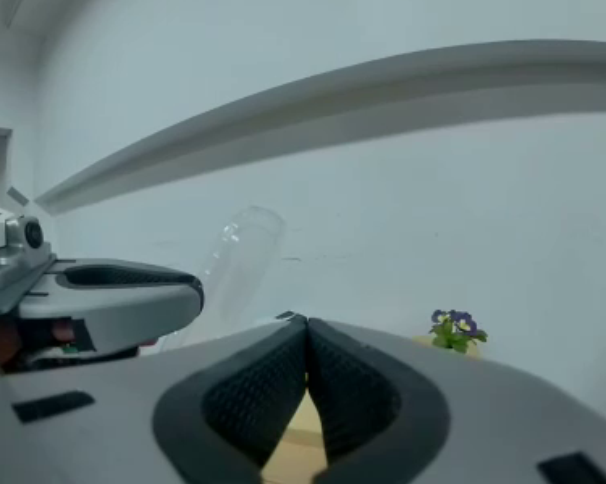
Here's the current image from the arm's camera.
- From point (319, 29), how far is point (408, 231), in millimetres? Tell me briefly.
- The estimated distance from point (408, 231) to point (319, 29) is 586 millimetres.
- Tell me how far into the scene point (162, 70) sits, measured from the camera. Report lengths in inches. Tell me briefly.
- The depth of point (162, 70) is 25.7 inches.
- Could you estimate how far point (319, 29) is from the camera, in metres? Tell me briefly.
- The range from the camera to point (319, 29) is 0.464 metres.
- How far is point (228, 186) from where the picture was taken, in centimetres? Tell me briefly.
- Relative to the camera, point (228, 186) sits at a depth of 81.9 centimetres.
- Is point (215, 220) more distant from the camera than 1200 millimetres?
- no
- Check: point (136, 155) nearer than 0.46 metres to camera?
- no
